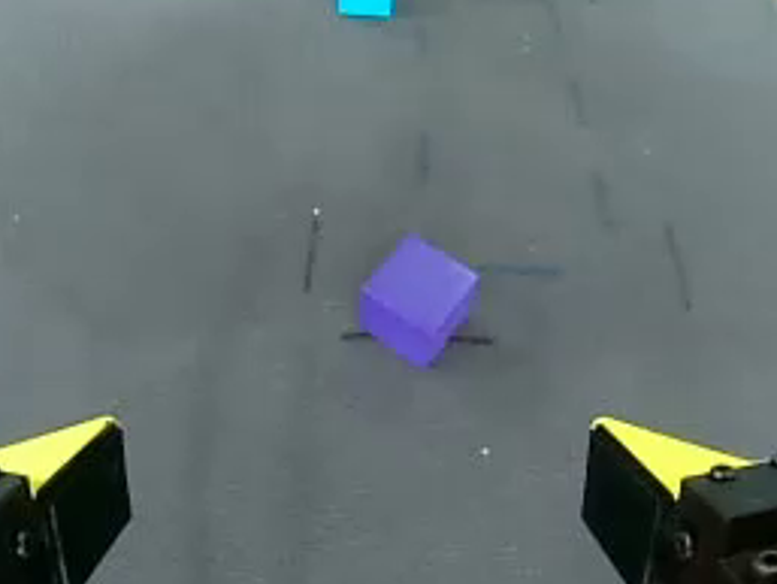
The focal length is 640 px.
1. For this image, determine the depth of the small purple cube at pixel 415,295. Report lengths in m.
About 0.213 m
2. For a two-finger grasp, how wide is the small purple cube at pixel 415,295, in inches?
About 1.3 in
